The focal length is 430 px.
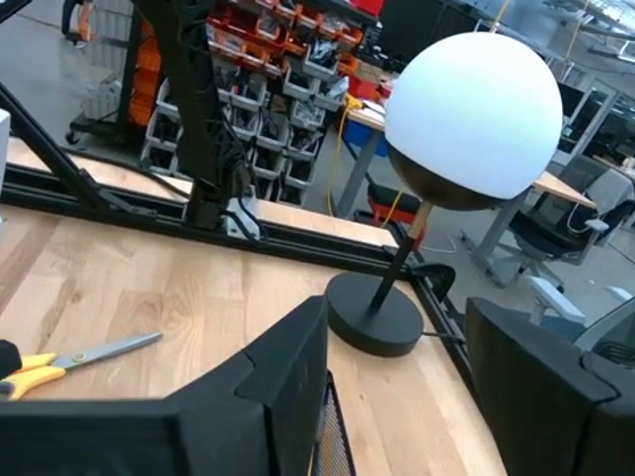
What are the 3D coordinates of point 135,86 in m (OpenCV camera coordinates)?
(-1.000, -0.840, 2.444)

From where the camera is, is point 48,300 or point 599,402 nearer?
point 599,402

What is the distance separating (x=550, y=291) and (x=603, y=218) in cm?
185.2

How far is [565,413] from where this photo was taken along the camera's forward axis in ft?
0.197

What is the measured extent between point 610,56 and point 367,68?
13.137 feet

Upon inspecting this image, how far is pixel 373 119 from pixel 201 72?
1.911 m

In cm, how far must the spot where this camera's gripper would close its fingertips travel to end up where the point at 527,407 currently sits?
4.2

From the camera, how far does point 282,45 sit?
2031mm

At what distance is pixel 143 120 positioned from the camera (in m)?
2.502

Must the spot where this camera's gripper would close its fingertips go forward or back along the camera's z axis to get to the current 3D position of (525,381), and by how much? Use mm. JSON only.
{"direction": "back", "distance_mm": 37}

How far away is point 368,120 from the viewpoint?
7.337 feet

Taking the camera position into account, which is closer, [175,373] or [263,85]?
[175,373]

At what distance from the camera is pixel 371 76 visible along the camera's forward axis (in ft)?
8.416

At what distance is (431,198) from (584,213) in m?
2.947

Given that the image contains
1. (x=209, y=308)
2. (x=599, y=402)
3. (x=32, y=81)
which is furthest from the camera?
(x=32, y=81)

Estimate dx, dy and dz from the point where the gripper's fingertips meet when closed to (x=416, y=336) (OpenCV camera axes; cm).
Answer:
(11.7, 11.6, 46.8)

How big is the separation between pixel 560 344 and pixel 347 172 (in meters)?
3.235

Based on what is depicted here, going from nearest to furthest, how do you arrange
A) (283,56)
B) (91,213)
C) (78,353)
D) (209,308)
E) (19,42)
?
1. (78,353)
2. (209,308)
3. (91,213)
4. (283,56)
5. (19,42)

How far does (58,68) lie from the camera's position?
335.5cm

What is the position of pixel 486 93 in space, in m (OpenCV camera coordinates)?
(0.171, -0.146, 0.416)

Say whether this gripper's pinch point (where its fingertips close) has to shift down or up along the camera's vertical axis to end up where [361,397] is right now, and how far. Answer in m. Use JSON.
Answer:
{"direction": "down", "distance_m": 0.164}

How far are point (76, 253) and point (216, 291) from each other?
170 millimetres

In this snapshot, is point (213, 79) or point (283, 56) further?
point (283, 56)

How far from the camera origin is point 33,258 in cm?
50.5

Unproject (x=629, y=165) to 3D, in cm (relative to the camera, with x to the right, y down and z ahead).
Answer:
(364.1, -84.5, 465.1)

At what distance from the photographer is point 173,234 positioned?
0.629 meters

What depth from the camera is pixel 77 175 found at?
0.563 m
